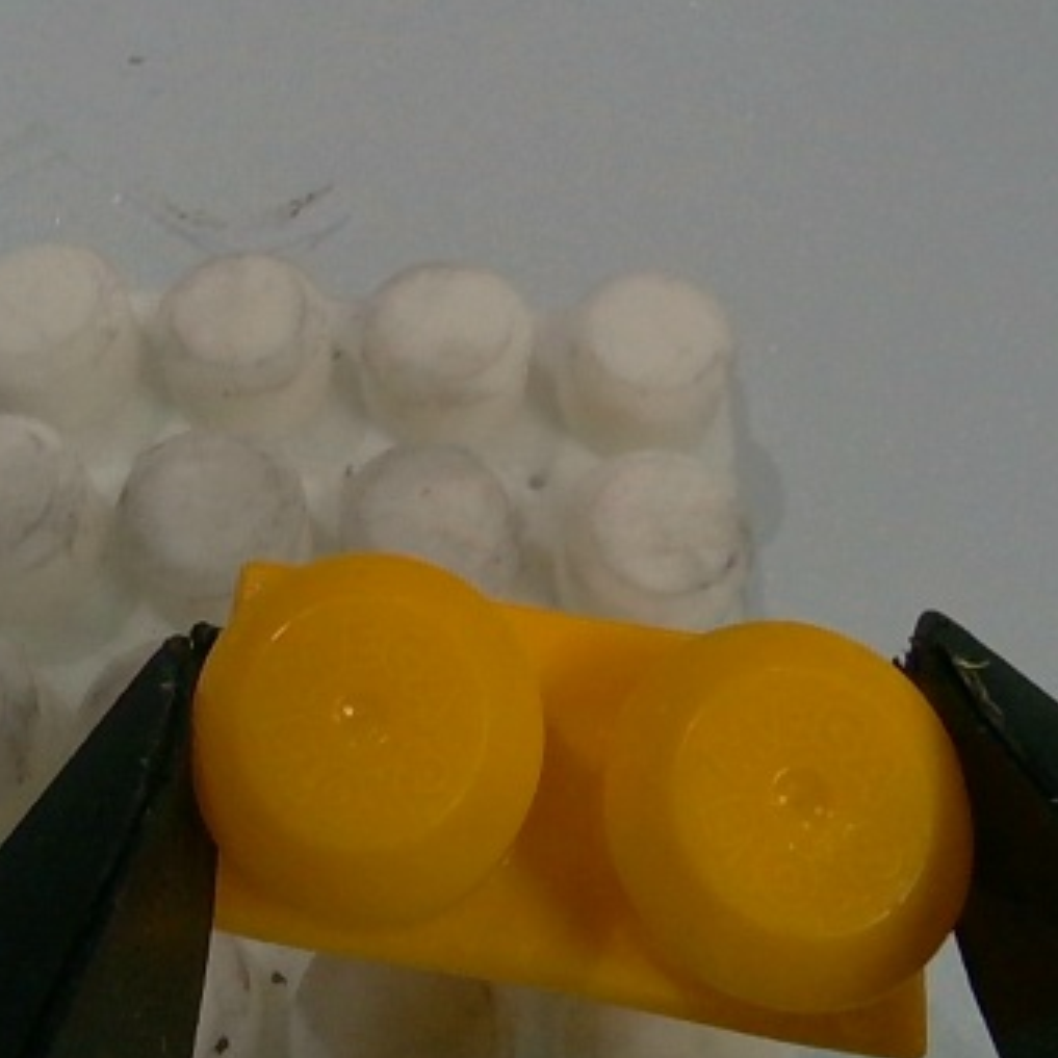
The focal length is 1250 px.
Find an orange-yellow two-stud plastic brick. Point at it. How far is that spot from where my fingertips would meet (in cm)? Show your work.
Where the fingertips would meet: at (524, 625), depth ≈ 10.2 cm
Orange-yellow two-stud plastic brick: at (710, 828), depth ≈ 8.2 cm
Ahead = object depth - fingertip depth = 8.2 - 10.2 = -2.0 cm
Right of the fingertips ≈ 1.1 cm
Down from the fingertips ≈ 0.9 cm
Total distance = √(ahead² + right² + down²) = √((-2.0)² + 1.1² + 0.9²) = 2.5 cm
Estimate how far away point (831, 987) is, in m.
0.080
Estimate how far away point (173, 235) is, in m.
0.235
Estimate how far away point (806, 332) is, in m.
0.224
